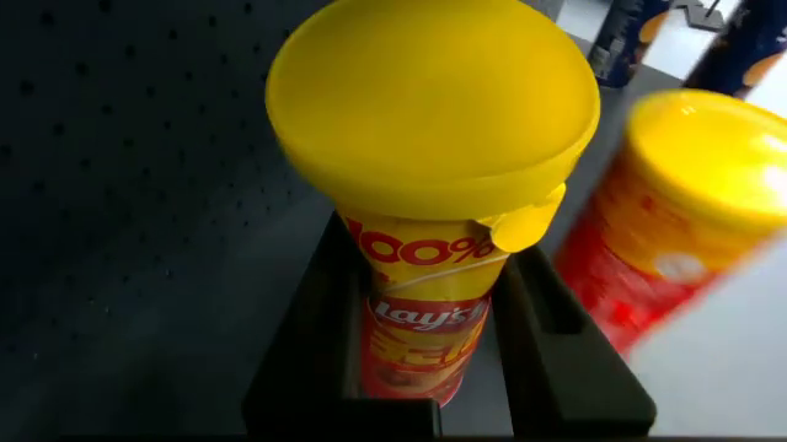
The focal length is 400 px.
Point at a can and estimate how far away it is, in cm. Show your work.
Position in the image: (635, 19)
Edges: (602, 26), (647, 48)
Span in the image = sqrt((647 - 602)^2 + (48 - 26)^2) = 50 px
Physical span: about 6.1 cm
Distance from the camera = focal length * physical span / span in the image = 400 * 6.1 / 50 = 48.8 cm
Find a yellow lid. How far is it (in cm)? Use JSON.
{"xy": [708, 141], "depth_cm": 14.6}
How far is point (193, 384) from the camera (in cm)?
28.9
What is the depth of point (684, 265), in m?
0.162
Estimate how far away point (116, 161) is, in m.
0.254
